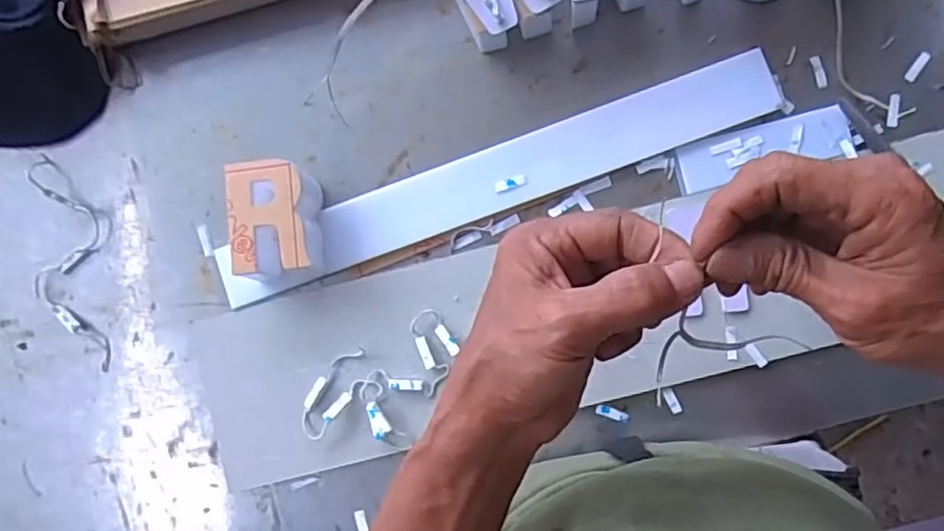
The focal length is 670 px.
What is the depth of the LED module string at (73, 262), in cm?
53.1
